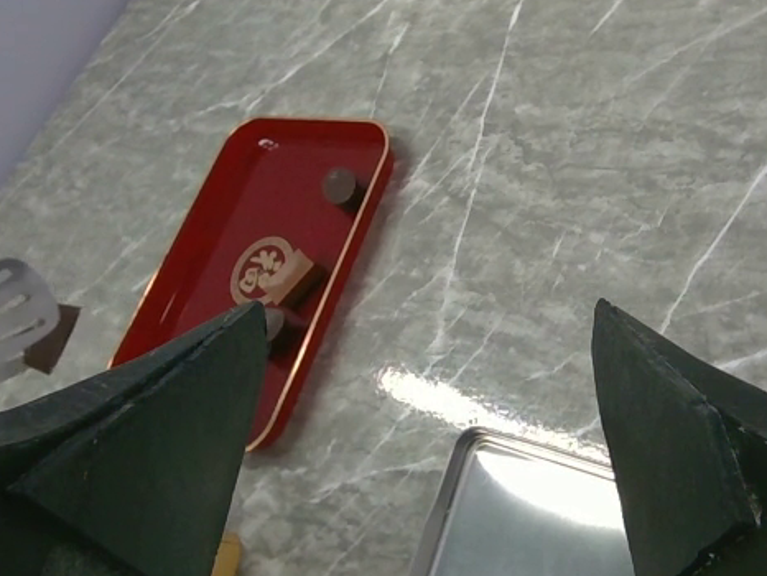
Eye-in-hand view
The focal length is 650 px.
Operator: In the camera image, does the silver lid located at <552, 538> fail to be on the gripper's left? Answer in JSON.
Robot: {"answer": "yes"}
Operator: If the gripper must avoid moving toward the silver lid located at <552, 538>, should it shift right or left in the camera image? Answer in JSON.
Robot: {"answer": "left"}
